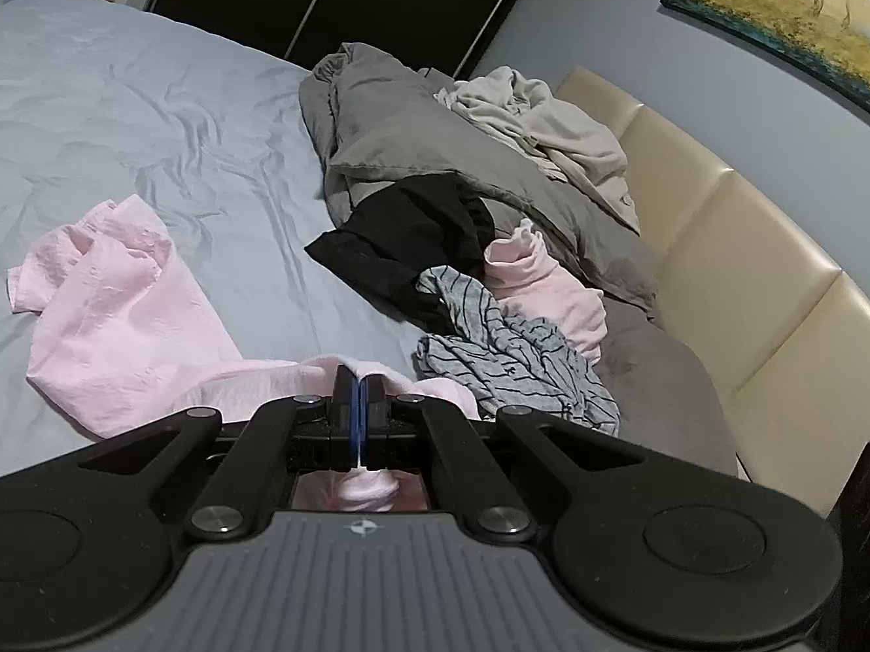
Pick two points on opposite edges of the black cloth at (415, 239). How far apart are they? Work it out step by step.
Real size ~ 24.7 cm
Edges: (356, 207), (483, 275)
Size in the image = sqrt((483 - 356)**2 + (275 - 207)**2) = 144 px
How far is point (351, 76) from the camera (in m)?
1.224
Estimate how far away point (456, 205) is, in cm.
78.7
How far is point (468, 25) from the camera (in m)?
2.467
